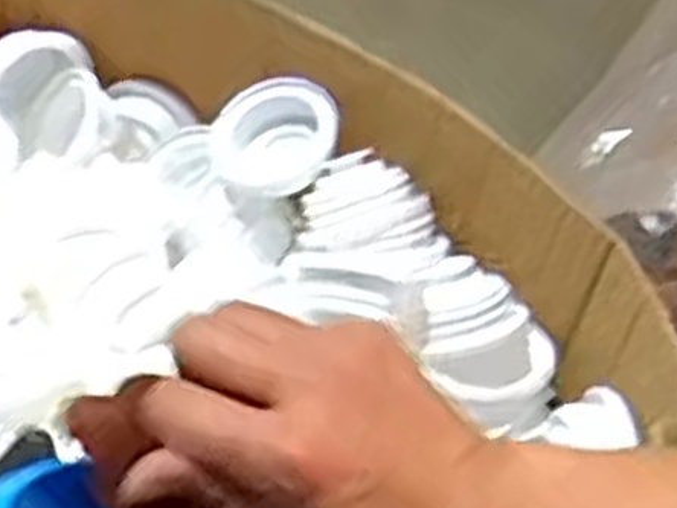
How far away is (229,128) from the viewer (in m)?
0.675

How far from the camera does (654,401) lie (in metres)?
0.536

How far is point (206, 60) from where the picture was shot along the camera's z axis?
692mm

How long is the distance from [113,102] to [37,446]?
40.7 cm

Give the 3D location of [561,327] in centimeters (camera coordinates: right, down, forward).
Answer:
(11.7, 3.8, 61.4)

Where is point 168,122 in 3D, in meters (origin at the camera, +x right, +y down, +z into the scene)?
(-0.108, -0.083, 0.721)

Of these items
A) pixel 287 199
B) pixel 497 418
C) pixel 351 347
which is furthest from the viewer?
pixel 287 199

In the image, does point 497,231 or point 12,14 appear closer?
point 497,231

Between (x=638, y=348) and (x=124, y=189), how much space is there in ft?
0.973

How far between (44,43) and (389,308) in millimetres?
288

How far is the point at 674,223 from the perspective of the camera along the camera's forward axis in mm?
600

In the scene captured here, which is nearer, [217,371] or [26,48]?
[217,371]

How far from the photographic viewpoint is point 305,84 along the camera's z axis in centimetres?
65.0

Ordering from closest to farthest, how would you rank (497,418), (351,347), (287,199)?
(351,347) → (497,418) → (287,199)

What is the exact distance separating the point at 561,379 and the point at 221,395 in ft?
1.032

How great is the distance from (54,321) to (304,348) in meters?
0.295

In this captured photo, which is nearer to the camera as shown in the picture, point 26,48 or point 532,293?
point 532,293

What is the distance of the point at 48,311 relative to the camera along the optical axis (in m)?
0.618

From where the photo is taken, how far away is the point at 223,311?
37.5cm

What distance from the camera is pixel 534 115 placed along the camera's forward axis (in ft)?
4.341

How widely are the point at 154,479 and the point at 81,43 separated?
1.419 ft

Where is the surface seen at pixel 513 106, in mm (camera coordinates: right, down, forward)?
(201, -171, 1341)

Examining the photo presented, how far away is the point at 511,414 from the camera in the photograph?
0.592 m
